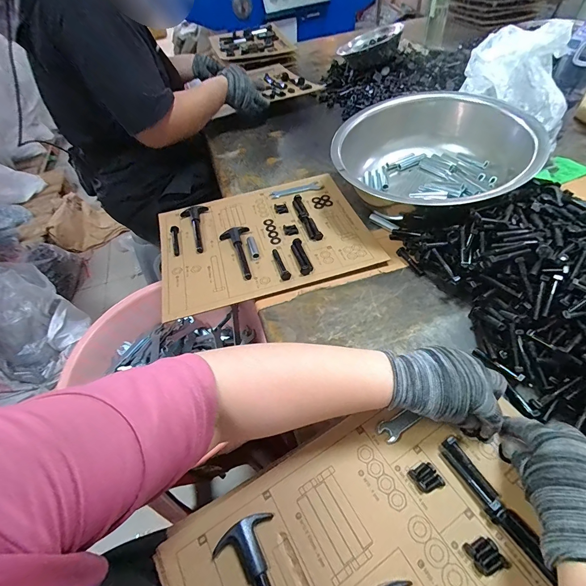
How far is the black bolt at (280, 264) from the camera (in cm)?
54.0
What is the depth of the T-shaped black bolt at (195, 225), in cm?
62.5
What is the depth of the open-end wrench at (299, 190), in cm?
69.4
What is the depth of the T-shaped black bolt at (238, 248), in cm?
56.6
